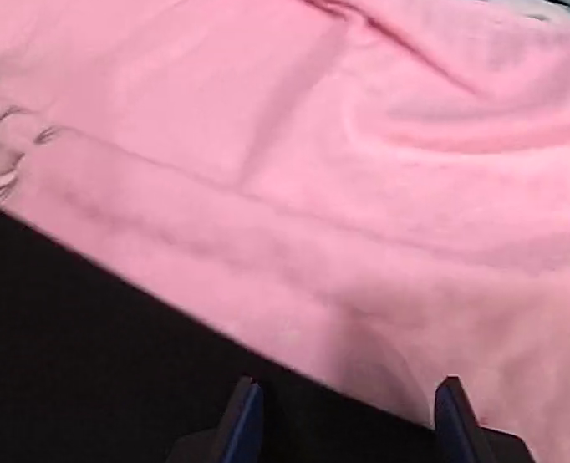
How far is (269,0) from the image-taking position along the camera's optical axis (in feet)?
0.72

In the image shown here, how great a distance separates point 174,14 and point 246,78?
60mm

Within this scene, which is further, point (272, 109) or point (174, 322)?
point (272, 109)

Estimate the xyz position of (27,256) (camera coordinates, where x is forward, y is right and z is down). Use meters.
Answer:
(0.136, -0.074, 0.006)

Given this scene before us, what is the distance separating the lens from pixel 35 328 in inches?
4.86

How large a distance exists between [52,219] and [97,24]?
10.9 cm

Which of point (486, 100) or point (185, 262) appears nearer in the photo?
point (185, 262)

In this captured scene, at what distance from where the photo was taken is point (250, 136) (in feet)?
0.57

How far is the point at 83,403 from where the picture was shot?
11.4 centimetres

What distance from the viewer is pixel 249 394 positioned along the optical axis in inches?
4.22

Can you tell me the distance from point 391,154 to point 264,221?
1.94 inches

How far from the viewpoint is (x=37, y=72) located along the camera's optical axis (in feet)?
0.64

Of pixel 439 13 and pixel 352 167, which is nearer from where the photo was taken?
pixel 352 167

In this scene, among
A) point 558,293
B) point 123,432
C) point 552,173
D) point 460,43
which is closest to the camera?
point 123,432

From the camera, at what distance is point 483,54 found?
192 millimetres

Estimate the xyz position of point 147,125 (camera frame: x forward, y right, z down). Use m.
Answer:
(0.176, -0.049, -0.038)

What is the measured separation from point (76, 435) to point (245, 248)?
7.1 centimetres

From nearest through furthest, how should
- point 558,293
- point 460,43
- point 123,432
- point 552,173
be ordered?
1. point 123,432
2. point 558,293
3. point 552,173
4. point 460,43

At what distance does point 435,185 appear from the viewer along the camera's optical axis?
16.3cm

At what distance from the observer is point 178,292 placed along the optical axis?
142mm

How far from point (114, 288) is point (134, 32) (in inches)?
5.10

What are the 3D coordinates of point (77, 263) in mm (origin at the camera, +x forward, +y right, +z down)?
(136, -58, 8)

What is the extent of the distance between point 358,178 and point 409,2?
9.9 centimetres
